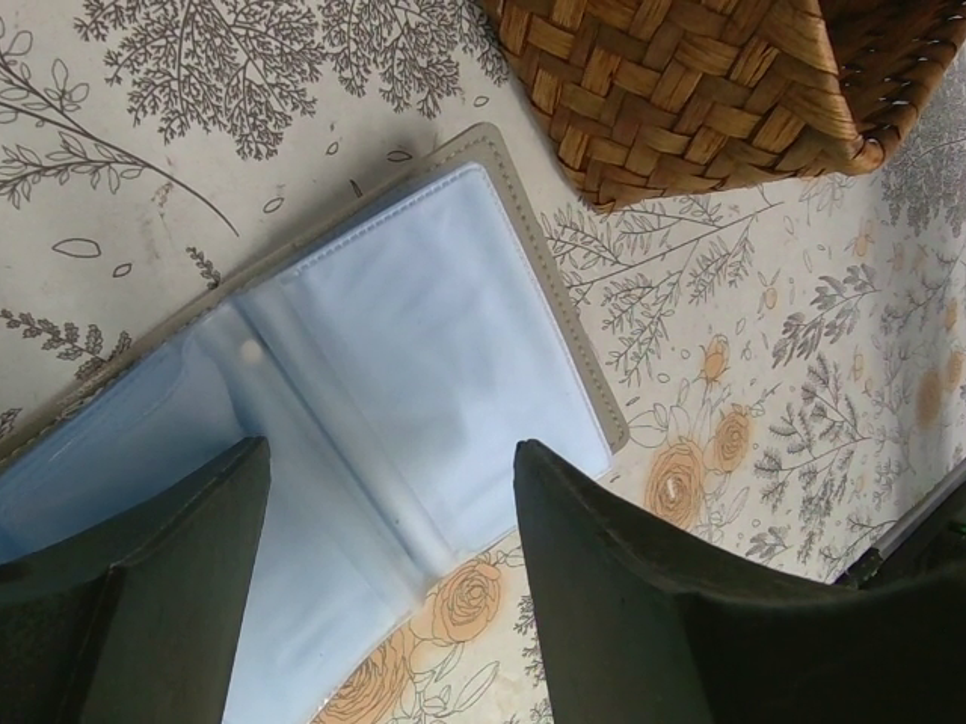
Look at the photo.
| the basket near <702, 97> left/right from fingers | 7 cm right |
| the basket near <702, 97> depth along approach from fingertips | 7 cm |
